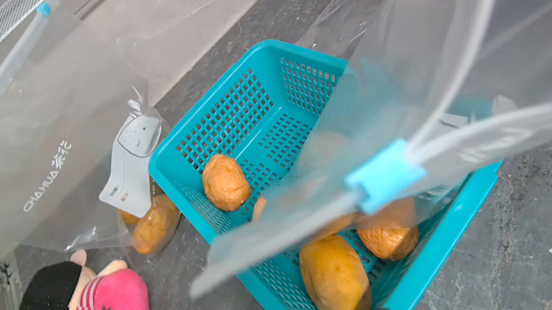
I need to know whether the yellow-orange potato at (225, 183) is narrow enough for fingers that open to 4 inches. Is it? -> Yes.
If the yellow-orange potato stays put, which way does the plush doll go to reach it, right or left? -> Right.
Across the image, toward the teal basket at (253, 117), which way does the plush doll need to go? Left or right? -> Right.
To place the plush doll at the teal basket at (253, 117), would a person move it down or up in the picture? -> Up.
Take the yellow-orange potato as the reference point: in the frame, is the teal basket at (253, 117) up or down from it? -> Up.
